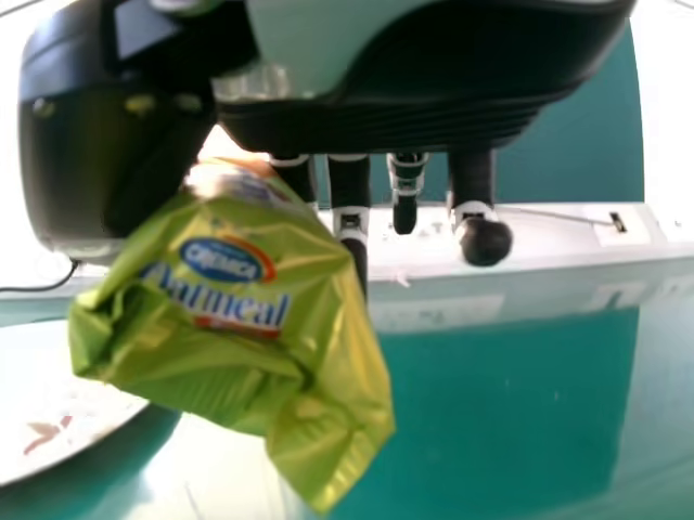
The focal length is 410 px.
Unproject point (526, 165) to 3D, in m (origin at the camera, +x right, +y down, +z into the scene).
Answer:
(0.263, -0.161, 0.650)

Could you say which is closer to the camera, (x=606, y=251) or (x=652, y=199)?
(x=606, y=251)

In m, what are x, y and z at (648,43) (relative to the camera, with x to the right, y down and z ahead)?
(0.566, -0.441, 0.644)

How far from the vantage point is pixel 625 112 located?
2.137 ft

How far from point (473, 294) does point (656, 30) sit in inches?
28.23

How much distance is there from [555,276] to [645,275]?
137 millimetres

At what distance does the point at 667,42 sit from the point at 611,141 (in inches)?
11.97

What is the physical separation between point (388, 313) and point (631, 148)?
0.60m

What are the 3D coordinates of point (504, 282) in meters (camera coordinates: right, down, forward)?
(0.176, 0.029, 0.518)

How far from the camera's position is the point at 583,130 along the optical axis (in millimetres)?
649

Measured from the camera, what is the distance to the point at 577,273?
538mm

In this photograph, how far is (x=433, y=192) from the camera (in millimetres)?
636

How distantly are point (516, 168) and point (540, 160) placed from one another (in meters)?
0.05

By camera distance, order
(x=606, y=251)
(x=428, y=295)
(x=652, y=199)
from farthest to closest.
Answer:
(x=652, y=199)
(x=606, y=251)
(x=428, y=295)

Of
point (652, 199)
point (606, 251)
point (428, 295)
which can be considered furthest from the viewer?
point (652, 199)

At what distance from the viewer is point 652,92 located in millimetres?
664

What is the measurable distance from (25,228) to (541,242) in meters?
0.87

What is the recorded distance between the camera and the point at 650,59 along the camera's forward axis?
2.137 feet

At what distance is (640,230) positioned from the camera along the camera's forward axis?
2.034 feet

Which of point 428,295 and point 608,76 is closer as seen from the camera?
point 428,295

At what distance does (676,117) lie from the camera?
67.9 cm

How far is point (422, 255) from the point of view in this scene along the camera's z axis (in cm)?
57.0

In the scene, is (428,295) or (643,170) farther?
(643,170)
